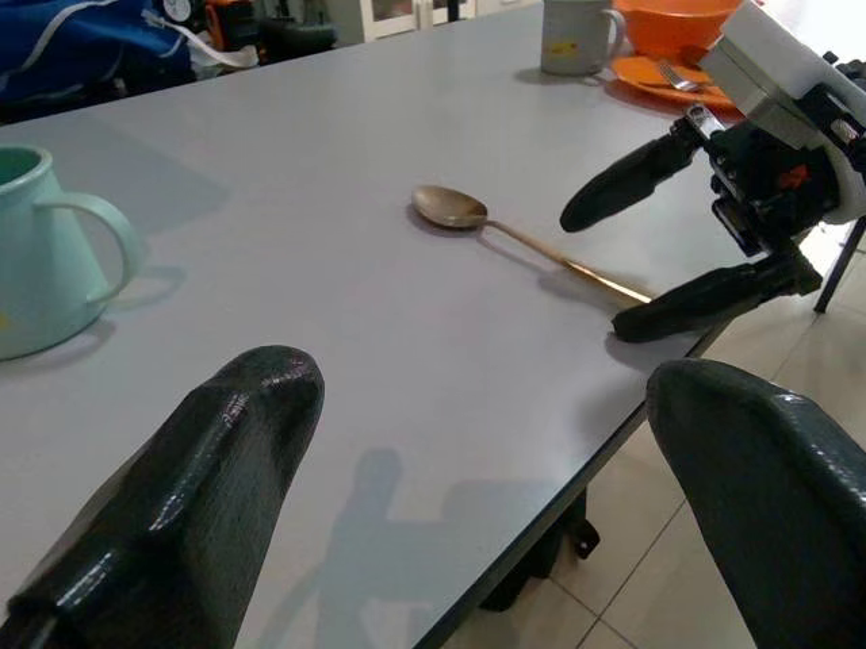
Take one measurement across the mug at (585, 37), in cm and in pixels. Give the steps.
Physical span ≈ 8.8 cm
Edges: (543, 37), (623, 37)
Span in pixels = 623 − 543 = 80 px
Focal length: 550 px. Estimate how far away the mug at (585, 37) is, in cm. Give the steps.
Distance from the camera = focal length × physical span / span in pixels = 550 × 8.8 / 80 = 60.5 cm
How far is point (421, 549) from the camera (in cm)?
17.5
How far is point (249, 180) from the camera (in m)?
0.42
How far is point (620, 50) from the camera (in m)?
0.68
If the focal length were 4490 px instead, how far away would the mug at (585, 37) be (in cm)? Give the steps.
Distance from the camera = focal length × physical span / span in pixels = 4490 × 8.8 / 80 = 493.9 cm
